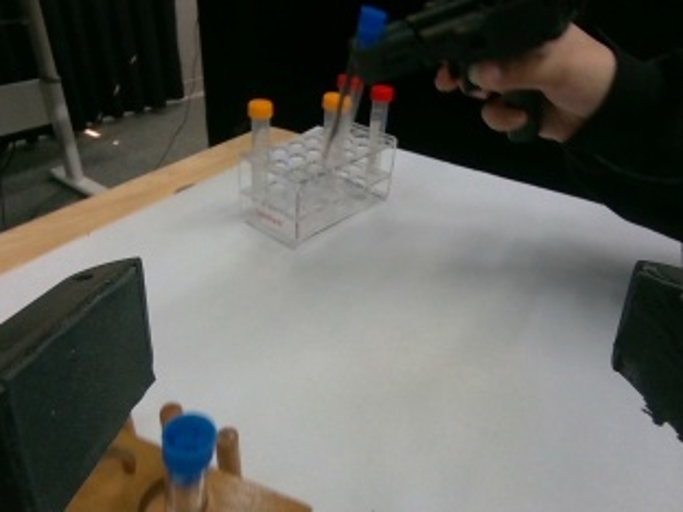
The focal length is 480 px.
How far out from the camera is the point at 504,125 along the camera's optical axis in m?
0.35

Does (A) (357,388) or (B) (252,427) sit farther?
(A) (357,388)

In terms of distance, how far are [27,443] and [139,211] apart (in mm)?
469

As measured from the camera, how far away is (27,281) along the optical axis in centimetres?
38.6

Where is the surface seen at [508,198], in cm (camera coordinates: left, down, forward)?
(-20.3, -7.0, 58.0)

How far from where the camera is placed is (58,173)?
1.82 meters

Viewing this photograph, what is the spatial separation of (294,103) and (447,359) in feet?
4.40

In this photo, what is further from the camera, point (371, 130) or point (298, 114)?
point (298, 114)

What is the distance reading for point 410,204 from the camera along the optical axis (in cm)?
54.6

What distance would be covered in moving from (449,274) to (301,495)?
0.807ft

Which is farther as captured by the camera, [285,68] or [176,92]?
[176,92]

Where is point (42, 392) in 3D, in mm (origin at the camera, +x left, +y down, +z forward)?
(39, 18, 62)

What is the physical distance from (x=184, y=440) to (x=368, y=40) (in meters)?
0.26

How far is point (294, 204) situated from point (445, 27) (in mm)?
224

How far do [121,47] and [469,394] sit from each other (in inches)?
98.41

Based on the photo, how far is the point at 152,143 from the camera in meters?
2.21

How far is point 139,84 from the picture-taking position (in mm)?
2419

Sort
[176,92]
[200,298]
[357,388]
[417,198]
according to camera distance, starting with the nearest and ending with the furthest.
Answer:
[357,388] → [200,298] → [417,198] → [176,92]

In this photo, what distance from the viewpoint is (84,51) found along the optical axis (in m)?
2.11

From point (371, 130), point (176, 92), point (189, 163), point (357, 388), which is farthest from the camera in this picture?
point (176, 92)

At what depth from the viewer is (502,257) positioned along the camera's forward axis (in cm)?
47.0

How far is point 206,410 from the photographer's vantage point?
0.30m

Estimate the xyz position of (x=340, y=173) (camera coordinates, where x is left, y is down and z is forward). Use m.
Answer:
(0.001, -0.080, 0.467)
